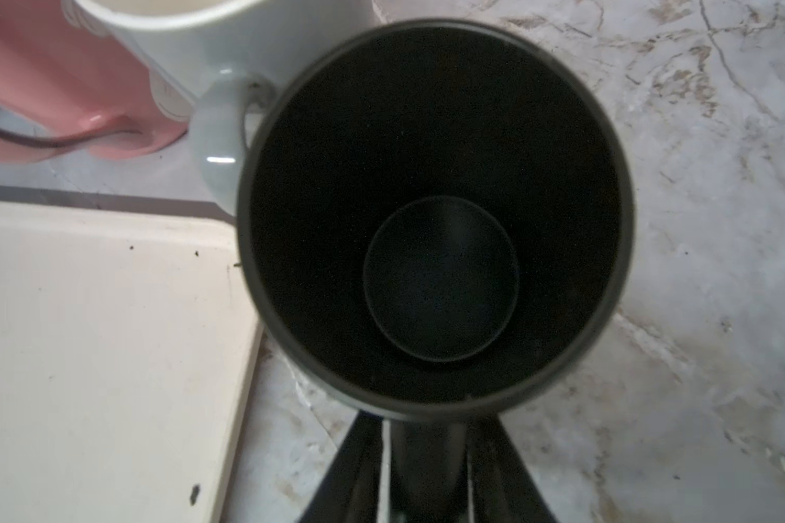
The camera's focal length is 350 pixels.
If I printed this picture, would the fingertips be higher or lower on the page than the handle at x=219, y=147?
The fingertips are lower in the picture.
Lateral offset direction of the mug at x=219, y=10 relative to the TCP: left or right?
I'd say left.
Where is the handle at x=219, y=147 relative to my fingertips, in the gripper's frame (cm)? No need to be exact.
The gripper should go 5 cm to the left, 6 cm up and 3 cm forward.
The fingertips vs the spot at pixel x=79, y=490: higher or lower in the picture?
The fingertips are higher in the picture.
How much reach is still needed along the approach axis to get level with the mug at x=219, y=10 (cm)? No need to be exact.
Approx. 3 cm.
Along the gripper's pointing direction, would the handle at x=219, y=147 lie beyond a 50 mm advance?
no
